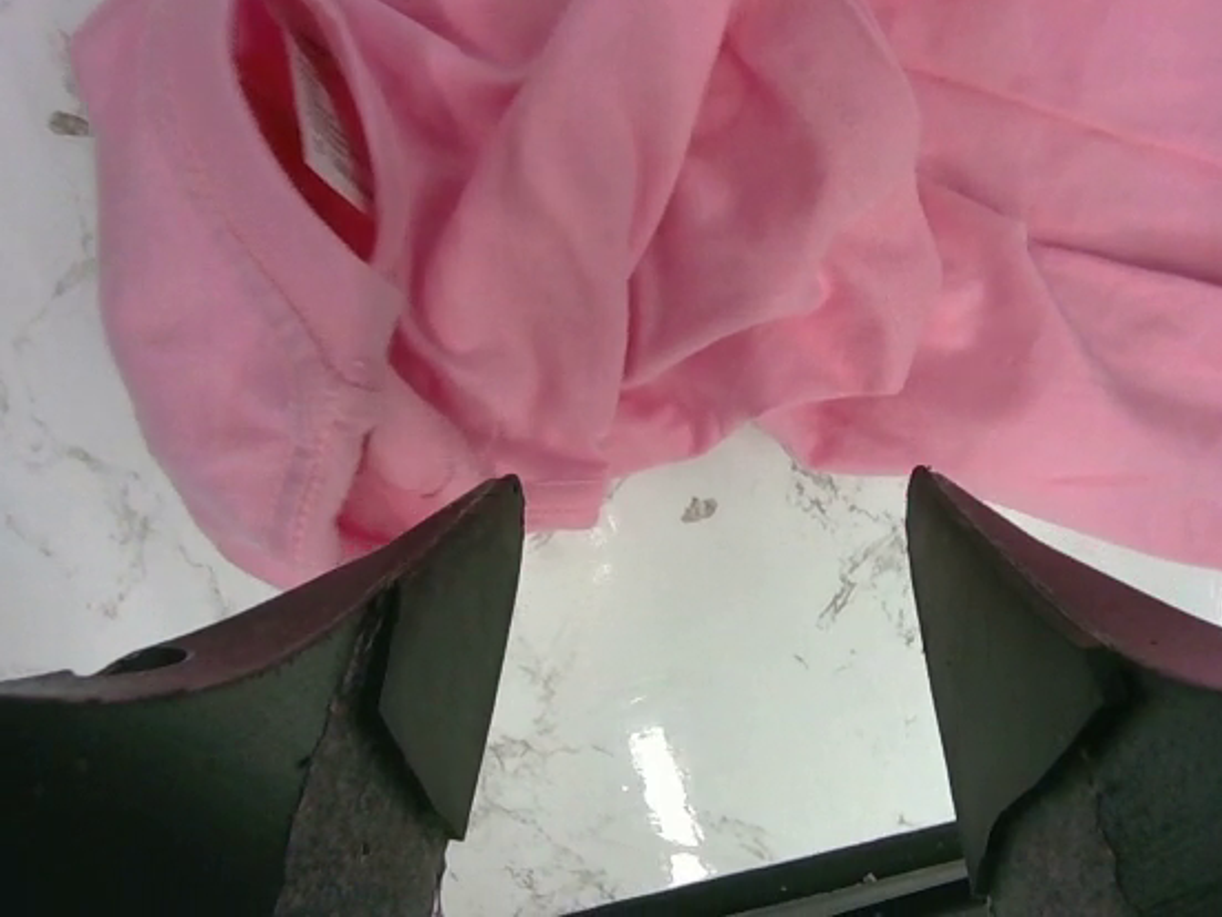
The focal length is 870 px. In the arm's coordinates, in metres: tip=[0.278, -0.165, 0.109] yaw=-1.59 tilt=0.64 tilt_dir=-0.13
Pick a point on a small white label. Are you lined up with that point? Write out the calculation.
Small white label: at (326, 151)
Going straight down, the gripper lands at: (690, 387)
Gap right in the image ≈ -0.067 m
Gap up in the image ≈ 0.058 m
Image right, in the arm's axes = (cos(yaw), sin(yaw)) = (cos(-1.59), sin(-1.59)) = (-0.019, -1.000)
Image up, in the arm's axes = (-sin(yaw), cos(yaw)) = (1.000, -0.019)
Move = gap right · image right + gap up · image up = -0.067 · (-0.019, -1.000) + 0.058 · (1.000, -0.019) = (0.059, 0.066) m
New position = tip + move = (0.278, -0.165) + (0.059, 0.066) = (0.337, -0.099) m
Distance to move = √(0.059² + 0.066²) = 0.089 m
Lined up (within 0.02 m)? 0.089 ≥ 0.02, so no
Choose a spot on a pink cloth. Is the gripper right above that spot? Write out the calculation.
Pink cloth: at (997, 169)
Going straight down, the gripper lands at: (690, 387)
Gap right in the image ≈ 0.085 m
Gap up in the image ≈ 0.055 m
Image right, in the arm's axes = (cos(yaw), sin(yaw)) = (cos(-1.59), sin(-1.59)) = (-0.019, -1.000)
Image up, in the arm's axes = (-sin(yaw), cos(yaw)) = (1.000, -0.019)
Move = gap right · image right + gap up · image up = 0.085 · (-0.019, -1.000) + 0.055 · (1.000, -0.019) = (0.053, -0.086) m
New position = tip + move = (0.278, -0.165) + (0.053, -0.086) = (0.331, -0.251) m
Distance to move = √(0.053² + (-0.086)²) = 0.101 m
Lined up (within 0.02 m)? 0.101 ≥ 0.02, so no
